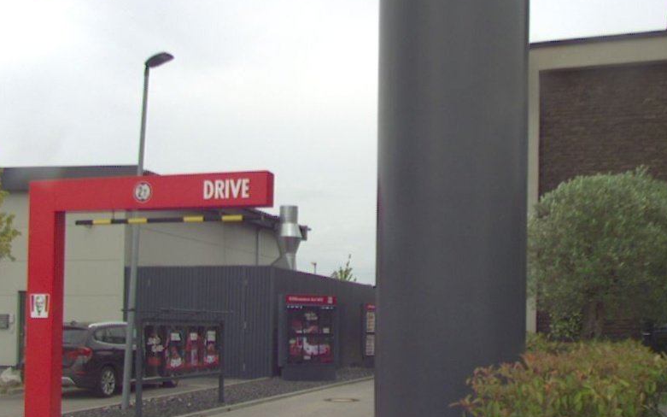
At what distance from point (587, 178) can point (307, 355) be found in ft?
43.3

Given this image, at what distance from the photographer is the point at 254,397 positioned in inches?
660

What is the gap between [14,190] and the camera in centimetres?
2494

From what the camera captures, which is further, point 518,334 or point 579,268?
point 579,268

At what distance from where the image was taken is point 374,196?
6889 mm

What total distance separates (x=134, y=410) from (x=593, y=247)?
7854mm

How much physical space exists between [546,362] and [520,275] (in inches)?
60.6

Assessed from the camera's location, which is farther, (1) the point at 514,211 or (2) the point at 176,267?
(2) the point at 176,267

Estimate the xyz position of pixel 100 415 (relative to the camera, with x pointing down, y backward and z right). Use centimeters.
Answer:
(318, -1311, -371)

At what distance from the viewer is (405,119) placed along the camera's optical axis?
22.1 ft

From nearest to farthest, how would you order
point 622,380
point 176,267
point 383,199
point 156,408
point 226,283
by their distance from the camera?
point 622,380, point 383,199, point 156,408, point 226,283, point 176,267

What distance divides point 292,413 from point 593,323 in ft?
19.5

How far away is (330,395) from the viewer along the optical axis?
1862 cm

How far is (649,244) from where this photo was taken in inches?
381

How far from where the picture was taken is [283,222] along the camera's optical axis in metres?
33.1

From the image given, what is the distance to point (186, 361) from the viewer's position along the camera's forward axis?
1437 cm

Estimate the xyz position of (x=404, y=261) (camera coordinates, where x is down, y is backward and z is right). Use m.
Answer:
(0.40, -6.58, 0.54)

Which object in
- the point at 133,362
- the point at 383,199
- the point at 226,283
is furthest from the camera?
the point at 226,283

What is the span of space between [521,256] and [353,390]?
13.8 metres

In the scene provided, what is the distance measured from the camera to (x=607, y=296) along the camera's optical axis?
388 inches

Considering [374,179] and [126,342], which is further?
[126,342]

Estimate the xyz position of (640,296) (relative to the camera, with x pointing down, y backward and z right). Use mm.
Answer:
(1072, -10736, 3790)

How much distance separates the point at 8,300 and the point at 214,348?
471 inches
